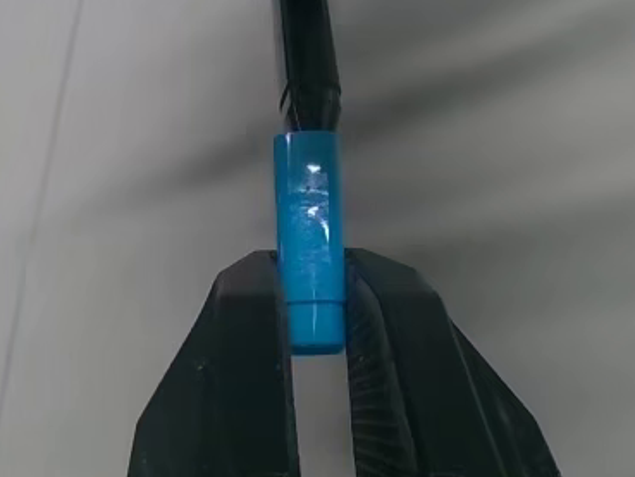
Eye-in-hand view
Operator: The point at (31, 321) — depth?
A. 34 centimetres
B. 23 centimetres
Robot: B.
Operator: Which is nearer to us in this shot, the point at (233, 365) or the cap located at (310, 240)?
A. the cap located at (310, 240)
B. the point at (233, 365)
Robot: B.
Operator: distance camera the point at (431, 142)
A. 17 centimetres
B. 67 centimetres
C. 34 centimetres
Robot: A.
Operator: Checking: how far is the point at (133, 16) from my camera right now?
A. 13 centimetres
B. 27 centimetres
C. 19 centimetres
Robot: B.
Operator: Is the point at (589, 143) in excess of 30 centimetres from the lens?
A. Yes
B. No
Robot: B.
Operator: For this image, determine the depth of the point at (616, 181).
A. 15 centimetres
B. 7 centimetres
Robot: A.
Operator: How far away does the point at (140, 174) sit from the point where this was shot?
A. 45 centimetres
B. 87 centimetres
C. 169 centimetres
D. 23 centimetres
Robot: D.
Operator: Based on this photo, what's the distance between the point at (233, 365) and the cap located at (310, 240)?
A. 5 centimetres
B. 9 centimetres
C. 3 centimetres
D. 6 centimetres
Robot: C.
